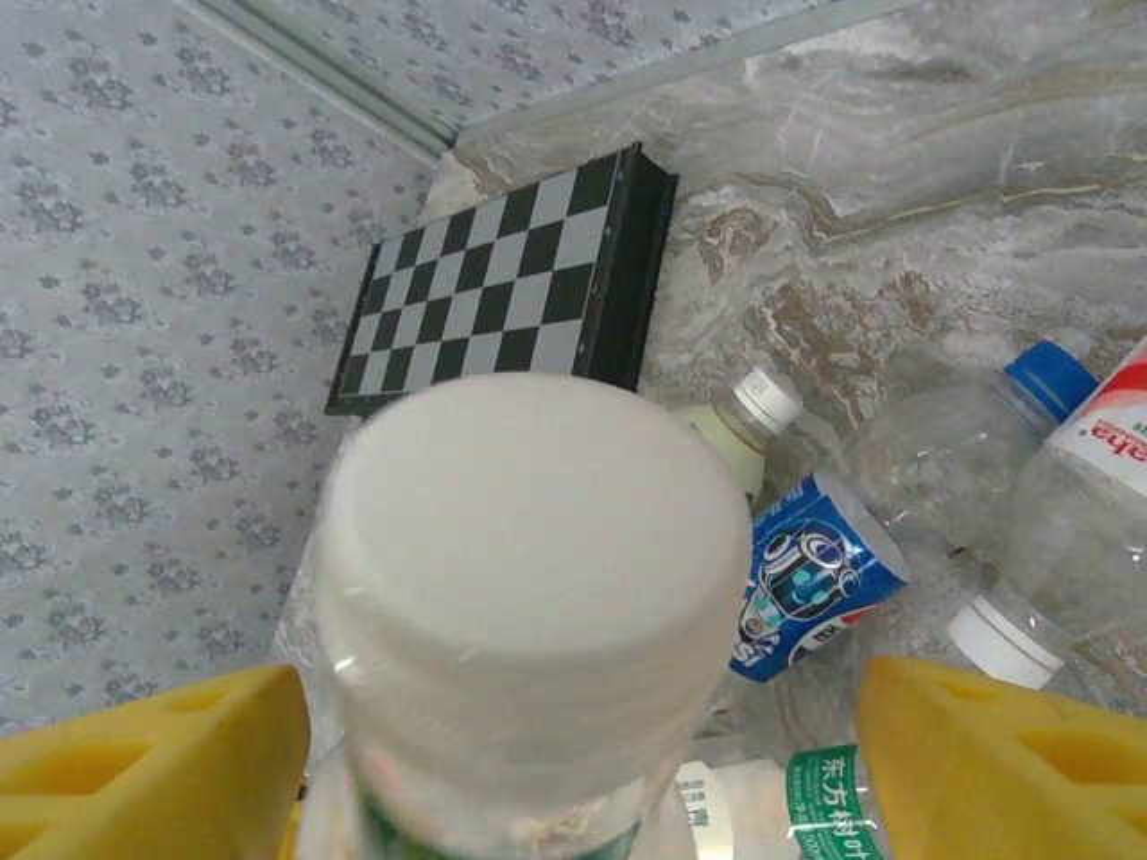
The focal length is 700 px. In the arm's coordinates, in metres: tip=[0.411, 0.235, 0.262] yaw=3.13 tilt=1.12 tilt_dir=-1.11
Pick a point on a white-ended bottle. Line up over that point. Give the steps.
White-ended bottle: at (1072, 583)
Spot straight below the gripper: (1048, 752)
Error right in the image ≈ 0.030 m
Error up in the image ≈ 0.046 m
Image right, in the arm's axes = (cos(yaw), sin(yaw)) = (cos(3.13), sin(3.13)) = (-1.000, 0.012)
Image up, in the arm's axes = (-sin(yaw), cos(yaw)) = (-0.012, -1.000)
Move = error right · image right + error up · image up = 0.030 · (-1.000, 0.012) + 0.046 · (-0.012, -1.000) = (-0.031, -0.046) m
Target = tip + move = (0.411, 0.235) + (-0.031, -0.046) = (0.380, 0.189) m
Length of the move = √((-0.031)² + (-0.046)²) = 0.055 m
Already lined up (within 0.02 m)? 0.055 ≥ 0.02, so no
